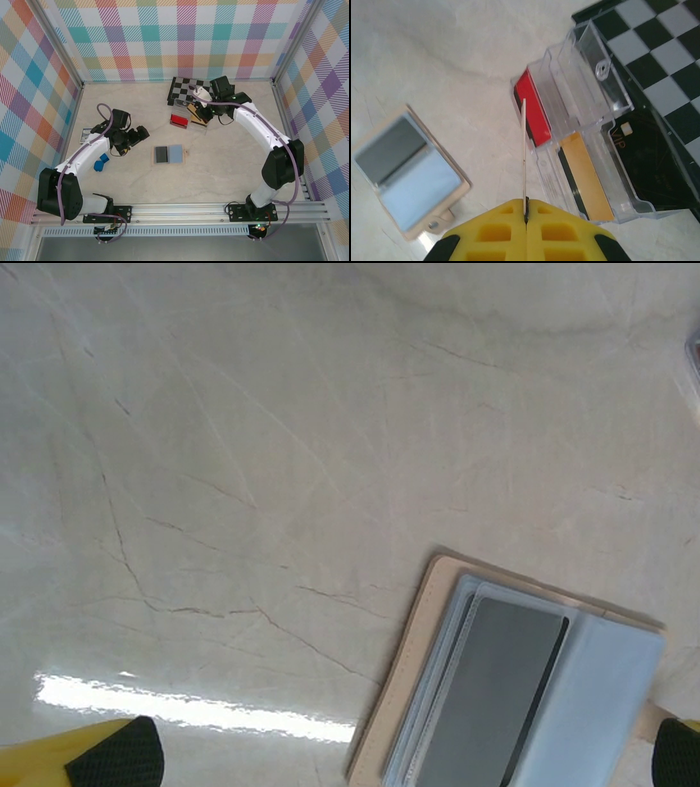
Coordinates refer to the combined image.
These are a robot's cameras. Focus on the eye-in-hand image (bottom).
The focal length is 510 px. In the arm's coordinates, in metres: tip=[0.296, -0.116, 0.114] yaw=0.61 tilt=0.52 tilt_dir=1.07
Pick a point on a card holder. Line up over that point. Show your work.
Card holder: pixel (391, 701)
Where the gripper would land: (279, 600)
Error right in the image ≈ 0.042 m
Error up in the image ≈ -0.049 m
Image right, in the arm's axes = (cos(yaw), sin(yaw)) = (cos(0.61), sin(0.61)) = (0.820, 0.573)
Image up, in the arm's axes = (-sin(yaw), cos(yaw)) = (-0.573, 0.820)
Move = error right × image right + error up × image up = 0.042 × (0.820, 0.573) + (-0.049) × (-0.573, 0.820) = (0.063, -0.016) m
Target = tip + move = (0.296, -0.116) + (0.063, -0.016) = (0.359, -0.132) m
Length of the move = √(0.063² + (-0.016)²) = 0.065 m
Lined up already (within 0.02 m)? 0.065 ≥ 0.02, so no
